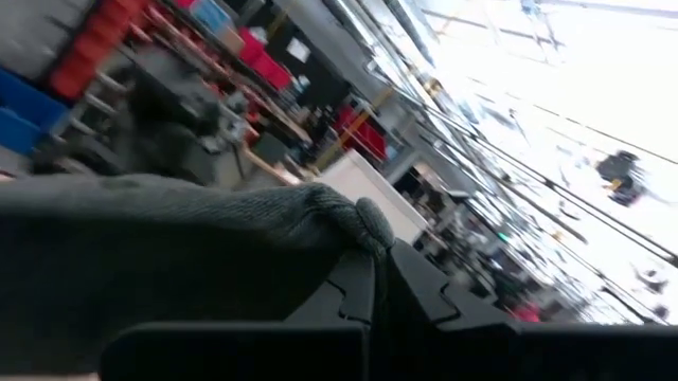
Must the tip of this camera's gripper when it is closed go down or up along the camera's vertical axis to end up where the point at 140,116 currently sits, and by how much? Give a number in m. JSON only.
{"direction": "up", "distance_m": 0.098}

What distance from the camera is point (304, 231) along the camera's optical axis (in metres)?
0.107

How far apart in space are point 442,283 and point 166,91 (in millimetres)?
352

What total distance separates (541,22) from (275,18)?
3.152 m

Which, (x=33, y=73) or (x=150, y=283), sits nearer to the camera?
(x=150, y=283)

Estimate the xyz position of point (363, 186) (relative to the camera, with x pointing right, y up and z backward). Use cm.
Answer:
(4.0, 1.0, -60.1)

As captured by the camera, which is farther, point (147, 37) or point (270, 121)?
point (270, 121)

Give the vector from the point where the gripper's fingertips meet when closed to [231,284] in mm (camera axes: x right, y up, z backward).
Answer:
(-48, -13, -7)

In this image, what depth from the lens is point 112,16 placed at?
208.5cm

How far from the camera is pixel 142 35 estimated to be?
6.453 feet

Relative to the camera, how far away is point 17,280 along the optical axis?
0.118 meters

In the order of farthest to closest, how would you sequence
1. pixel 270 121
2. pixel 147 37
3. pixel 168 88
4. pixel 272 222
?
pixel 270 121 → pixel 147 37 → pixel 168 88 → pixel 272 222

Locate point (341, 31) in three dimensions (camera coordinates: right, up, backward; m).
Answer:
(0.010, 2.290, -4.830)

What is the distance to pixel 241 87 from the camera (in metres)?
2.232

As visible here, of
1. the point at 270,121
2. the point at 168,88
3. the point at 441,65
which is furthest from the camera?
the point at 441,65

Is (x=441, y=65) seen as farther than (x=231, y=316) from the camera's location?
Yes

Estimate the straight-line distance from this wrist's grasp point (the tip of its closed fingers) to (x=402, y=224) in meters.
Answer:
0.514

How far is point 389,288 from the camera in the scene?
8.7 centimetres

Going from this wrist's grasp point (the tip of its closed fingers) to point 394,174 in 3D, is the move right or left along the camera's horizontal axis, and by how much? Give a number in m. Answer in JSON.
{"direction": "right", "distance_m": 0.787}

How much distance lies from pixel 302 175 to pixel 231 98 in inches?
34.55

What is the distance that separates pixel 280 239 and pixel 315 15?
520.3 centimetres

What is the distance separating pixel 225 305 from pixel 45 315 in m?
0.066

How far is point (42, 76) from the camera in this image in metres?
2.154

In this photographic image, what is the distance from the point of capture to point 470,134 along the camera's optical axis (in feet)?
15.138

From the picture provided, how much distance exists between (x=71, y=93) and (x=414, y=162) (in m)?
4.071

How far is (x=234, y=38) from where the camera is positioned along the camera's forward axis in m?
2.033

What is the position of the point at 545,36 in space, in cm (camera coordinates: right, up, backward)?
(171.0, 130.8, -283.3)
